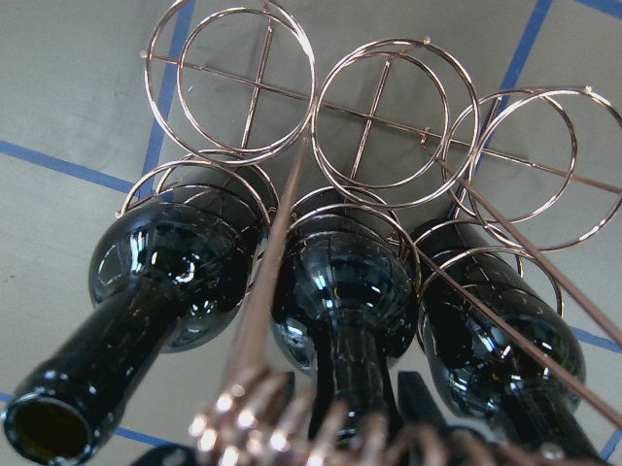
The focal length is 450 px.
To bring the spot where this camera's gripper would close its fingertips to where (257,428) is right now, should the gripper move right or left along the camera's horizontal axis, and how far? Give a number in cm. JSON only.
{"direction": "left", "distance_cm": 2.8}

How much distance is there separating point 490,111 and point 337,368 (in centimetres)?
25.3

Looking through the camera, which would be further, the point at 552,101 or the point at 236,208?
the point at 552,101

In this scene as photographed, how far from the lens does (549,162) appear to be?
1.134ft

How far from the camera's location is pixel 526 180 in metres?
0.350

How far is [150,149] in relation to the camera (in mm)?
349

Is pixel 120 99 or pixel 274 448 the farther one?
pixel 120 99

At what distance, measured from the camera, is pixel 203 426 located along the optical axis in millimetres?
130

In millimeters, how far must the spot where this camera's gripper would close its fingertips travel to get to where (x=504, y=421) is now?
86

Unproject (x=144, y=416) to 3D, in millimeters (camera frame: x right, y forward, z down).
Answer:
(-165, 428, 178)

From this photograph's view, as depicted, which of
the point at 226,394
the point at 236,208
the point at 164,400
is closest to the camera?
the point at 226,394

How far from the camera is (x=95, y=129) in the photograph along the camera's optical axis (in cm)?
34.5

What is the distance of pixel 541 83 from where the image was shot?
0.328m

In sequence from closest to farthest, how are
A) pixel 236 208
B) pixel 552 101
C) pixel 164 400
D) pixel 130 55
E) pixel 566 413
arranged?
pixel 566 413, pixel 236 208, pixel 552 101, pixel 130 55, pixel 164 400

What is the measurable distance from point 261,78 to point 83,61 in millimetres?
133

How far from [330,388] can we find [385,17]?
10.51 inches

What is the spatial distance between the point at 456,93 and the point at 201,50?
189mm

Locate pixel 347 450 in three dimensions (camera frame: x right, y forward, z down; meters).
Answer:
(0.008, 0.122, 0.060)

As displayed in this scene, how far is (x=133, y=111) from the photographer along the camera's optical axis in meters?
0.340

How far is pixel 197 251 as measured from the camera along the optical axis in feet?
0.646

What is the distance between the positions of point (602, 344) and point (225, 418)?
0.388m

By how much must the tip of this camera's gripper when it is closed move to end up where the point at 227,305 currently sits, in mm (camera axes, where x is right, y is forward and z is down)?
(-52, 47, -25)

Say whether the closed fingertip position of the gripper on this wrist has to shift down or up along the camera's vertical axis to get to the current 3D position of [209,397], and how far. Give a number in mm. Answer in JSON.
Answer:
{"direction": "down", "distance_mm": 97}

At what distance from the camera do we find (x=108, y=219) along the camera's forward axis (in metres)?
0.368

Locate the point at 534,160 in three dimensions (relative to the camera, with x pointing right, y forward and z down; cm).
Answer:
(16.7, 34.5, -5.4)

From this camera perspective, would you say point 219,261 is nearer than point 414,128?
Yes

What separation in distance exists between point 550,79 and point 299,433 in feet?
1.030
